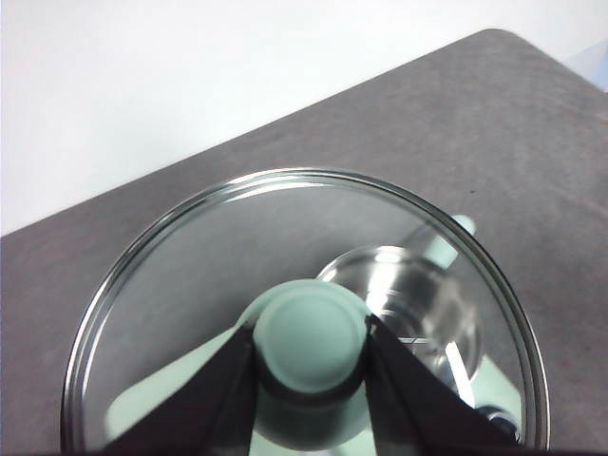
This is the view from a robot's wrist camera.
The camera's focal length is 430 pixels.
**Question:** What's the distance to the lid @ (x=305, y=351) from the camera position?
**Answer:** 10.3 centimeters

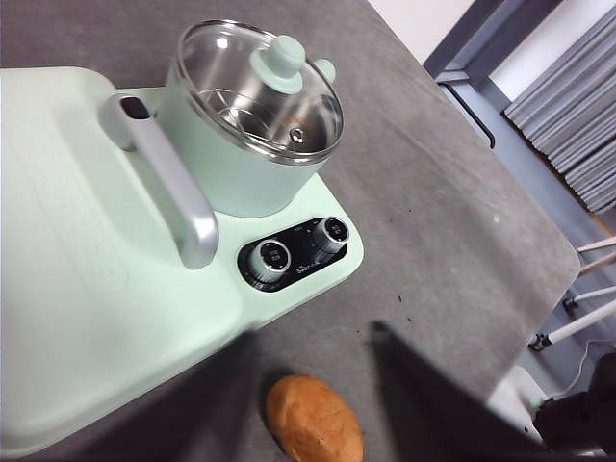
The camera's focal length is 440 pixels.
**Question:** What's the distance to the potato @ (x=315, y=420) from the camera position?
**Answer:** 34.5 centimeters

